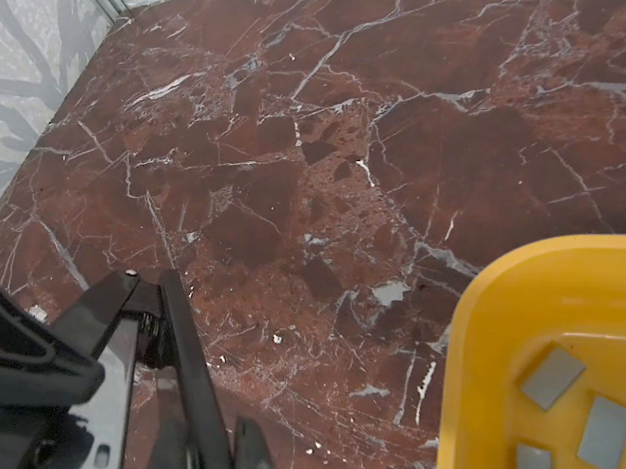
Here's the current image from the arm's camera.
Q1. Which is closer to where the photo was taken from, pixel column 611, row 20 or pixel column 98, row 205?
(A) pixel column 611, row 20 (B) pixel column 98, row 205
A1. A

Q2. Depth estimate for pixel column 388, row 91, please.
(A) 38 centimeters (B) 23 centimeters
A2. A

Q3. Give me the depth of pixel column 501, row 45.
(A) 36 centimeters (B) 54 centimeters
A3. A

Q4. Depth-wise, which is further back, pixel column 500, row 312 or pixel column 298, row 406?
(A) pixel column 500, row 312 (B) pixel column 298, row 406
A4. B

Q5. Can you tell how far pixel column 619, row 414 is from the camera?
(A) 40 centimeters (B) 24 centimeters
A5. B

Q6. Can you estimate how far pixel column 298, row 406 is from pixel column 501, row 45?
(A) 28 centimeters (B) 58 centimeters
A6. A

